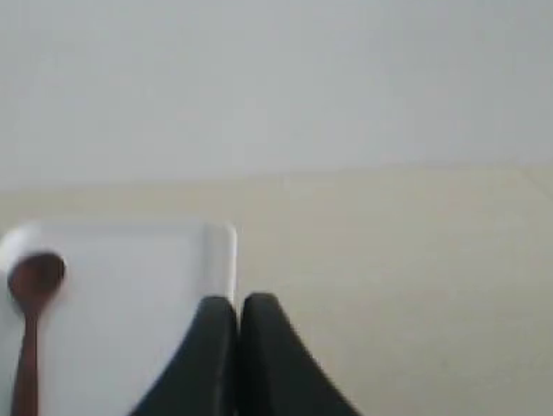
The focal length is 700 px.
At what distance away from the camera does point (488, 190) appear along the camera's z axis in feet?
2.252

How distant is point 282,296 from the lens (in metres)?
0.516

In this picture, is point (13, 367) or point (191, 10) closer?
point (13, 367)

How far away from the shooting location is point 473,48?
0.661 metres

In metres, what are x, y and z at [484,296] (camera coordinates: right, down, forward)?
(0.149, 0.063, 0.519)

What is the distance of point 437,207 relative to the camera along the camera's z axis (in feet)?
2.135

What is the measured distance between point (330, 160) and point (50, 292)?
0.324 meters

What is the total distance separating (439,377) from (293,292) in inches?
4.93

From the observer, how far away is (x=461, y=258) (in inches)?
22.40

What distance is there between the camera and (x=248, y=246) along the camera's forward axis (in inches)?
22.86

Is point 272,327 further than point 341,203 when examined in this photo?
No

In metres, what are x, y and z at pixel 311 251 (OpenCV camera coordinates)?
(0.029, 0.035, 0.577)

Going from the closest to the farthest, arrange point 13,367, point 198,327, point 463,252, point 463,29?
1. point 198,327
2. point 13,367
3. point 463,252
4. point 463,29

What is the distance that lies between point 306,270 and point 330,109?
198mm

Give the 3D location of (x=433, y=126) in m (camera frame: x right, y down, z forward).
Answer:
(0.157, -0.082, 0.705)

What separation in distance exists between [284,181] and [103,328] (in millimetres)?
282

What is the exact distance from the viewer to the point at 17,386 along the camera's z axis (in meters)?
0.409

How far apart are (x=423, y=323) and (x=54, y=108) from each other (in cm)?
38.4

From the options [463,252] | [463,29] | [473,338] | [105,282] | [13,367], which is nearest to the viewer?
[13,367]

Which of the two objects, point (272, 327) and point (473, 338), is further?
point (473, 338)

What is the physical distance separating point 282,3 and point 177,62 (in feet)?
0.361

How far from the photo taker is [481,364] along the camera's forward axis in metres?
0.450

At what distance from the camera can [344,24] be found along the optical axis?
0.633m
